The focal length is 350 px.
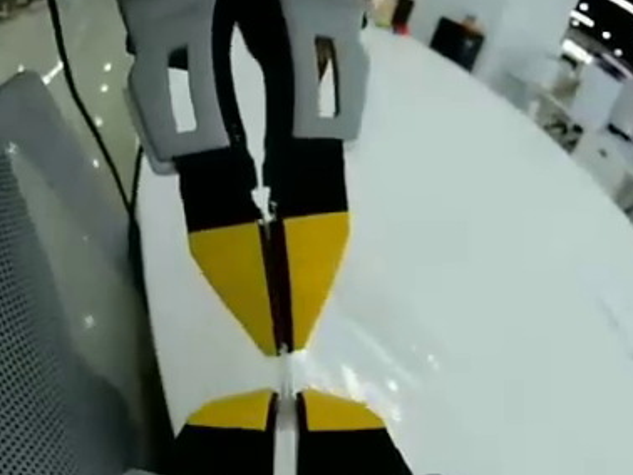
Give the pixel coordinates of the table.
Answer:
(499, 293)

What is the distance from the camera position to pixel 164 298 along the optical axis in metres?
0.244

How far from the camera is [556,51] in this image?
6.819ft

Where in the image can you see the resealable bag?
(283, 368)

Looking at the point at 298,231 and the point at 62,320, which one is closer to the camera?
the point at 298,231

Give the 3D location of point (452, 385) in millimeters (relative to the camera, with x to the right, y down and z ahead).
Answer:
(116, 124, 264)

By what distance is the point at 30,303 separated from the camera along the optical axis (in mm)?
163

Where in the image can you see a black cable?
[94,131]

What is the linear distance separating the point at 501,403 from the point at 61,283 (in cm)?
36.8

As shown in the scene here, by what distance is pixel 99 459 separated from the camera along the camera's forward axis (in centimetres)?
15.6

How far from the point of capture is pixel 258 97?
0.512 m

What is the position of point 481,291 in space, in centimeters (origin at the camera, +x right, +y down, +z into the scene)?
(17.9, 6.0, 35.4)

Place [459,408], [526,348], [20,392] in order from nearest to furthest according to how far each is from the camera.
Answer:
1. [20,392]
2. [459,408]
3. [526,348]

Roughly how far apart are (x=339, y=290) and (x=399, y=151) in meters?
0.295

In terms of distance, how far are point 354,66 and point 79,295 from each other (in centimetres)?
23.7

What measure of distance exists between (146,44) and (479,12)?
253.0cm

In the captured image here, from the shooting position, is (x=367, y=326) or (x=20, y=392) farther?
(x=367, y=326)

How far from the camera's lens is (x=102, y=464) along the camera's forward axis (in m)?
0.155

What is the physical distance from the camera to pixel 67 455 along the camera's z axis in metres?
0.135

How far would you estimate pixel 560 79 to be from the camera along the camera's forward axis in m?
1.785
